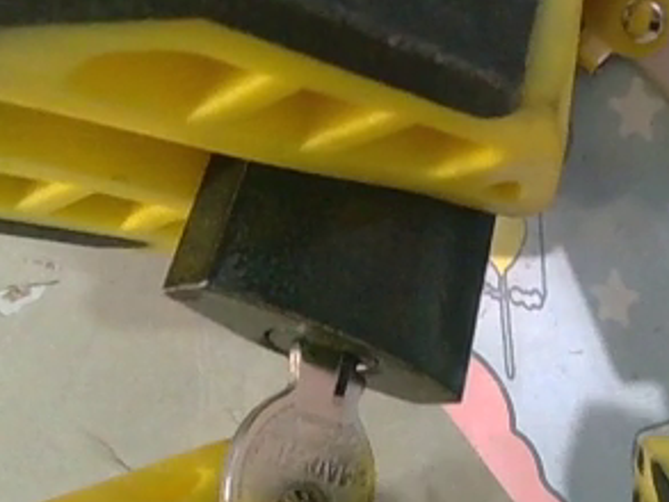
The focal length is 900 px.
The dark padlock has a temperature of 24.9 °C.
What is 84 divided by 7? 84 divided by 7 is 12.
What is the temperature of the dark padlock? The temperature of the dark padlock is 24.9 °C.
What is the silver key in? The silver key is in the keyhole of the dark padlock.
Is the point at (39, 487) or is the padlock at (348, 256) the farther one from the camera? the point at (39, 487)
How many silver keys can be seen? There is one silver key.
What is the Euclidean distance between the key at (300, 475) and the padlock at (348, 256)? roughly 0.020 meters
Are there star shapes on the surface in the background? Yes, there are.
